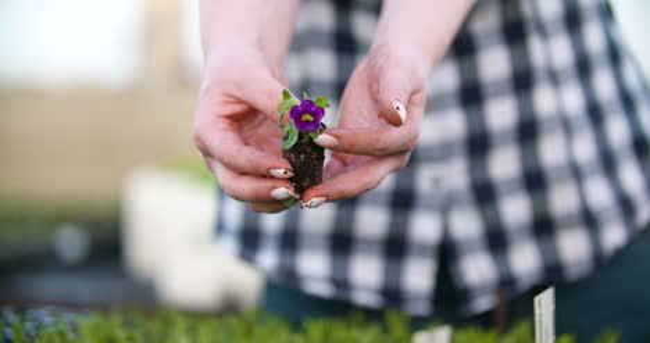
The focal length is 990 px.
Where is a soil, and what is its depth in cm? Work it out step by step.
Pixel: (306, 163)
Edges: (302, 193), (306, 132)
Size in pixels = √((306 - 302)² + (193 - 132)²) = 61 px
Actual size ≈ 4.3 cm
Distance from the camera = focal length · actual size / size in pixels = 990 · 4.3 / 61 = 69.8 cm
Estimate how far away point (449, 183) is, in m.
1.000
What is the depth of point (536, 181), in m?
1.016
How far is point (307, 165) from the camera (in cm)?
69.8
